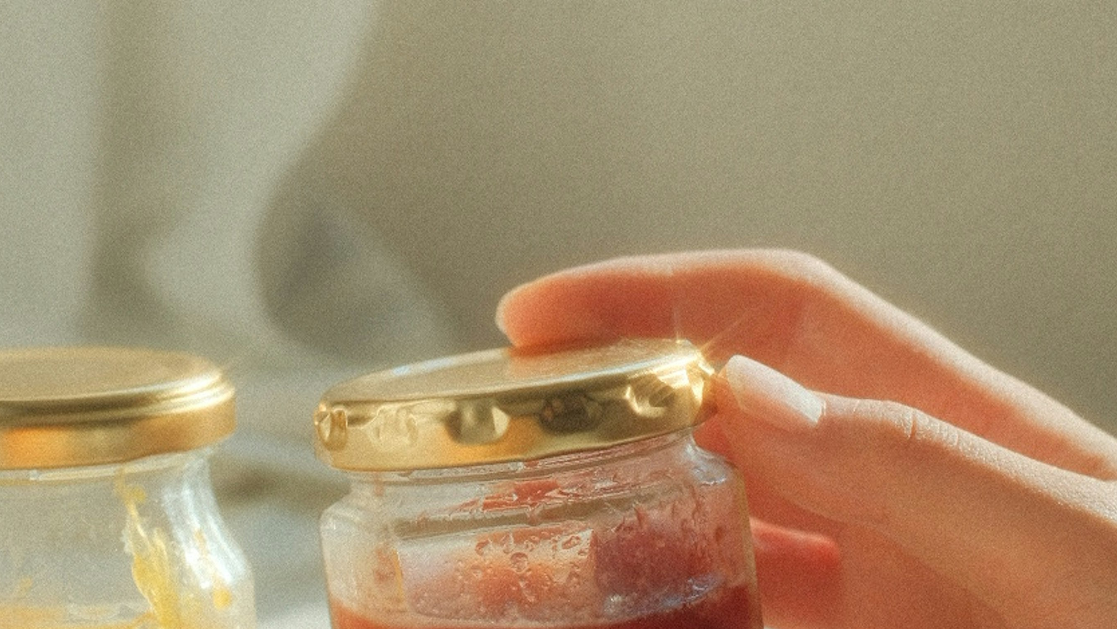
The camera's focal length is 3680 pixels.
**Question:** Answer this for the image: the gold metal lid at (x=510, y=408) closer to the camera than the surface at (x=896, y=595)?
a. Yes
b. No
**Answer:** a

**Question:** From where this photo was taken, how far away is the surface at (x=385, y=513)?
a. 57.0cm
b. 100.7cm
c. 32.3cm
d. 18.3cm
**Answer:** a

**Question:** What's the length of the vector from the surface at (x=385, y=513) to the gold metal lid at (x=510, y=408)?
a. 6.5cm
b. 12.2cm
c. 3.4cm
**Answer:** c

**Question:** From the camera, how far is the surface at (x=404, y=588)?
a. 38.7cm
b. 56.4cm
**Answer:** b

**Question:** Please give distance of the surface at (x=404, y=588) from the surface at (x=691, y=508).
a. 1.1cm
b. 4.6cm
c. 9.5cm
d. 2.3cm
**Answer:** b

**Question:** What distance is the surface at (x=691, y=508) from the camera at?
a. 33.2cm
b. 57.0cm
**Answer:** b

